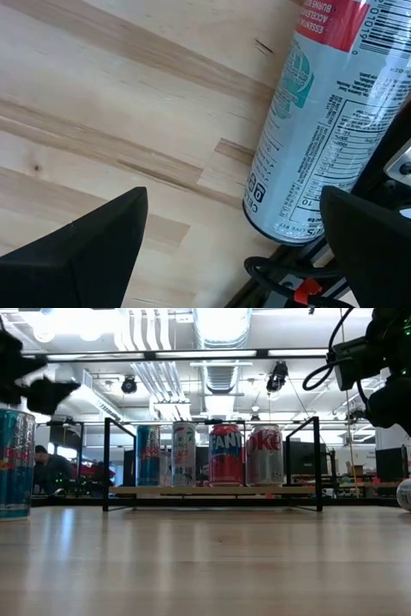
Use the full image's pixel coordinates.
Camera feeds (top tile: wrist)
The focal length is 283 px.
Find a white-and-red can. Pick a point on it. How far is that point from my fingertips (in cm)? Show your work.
Where the fingertips would meet: pixel (242, 206), depth ≈ 10.9 cm
White-and-red can: pixel (327, 112), depth ≈ 12.2 cm
Forward = object depth - fingertip depth = 12.2 - 10.9 = 1.3 cm
Right of the fingertips ≈ 3.8 cm
Down from the fingertips ≈ -3.8 cm
Straight-line distance = √(forward² + right² + down²) = √(1.3² + 3.8² + (-3.8)²) = 5.5 cm
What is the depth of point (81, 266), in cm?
6.1
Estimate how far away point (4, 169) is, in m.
0.215
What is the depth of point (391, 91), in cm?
11.5
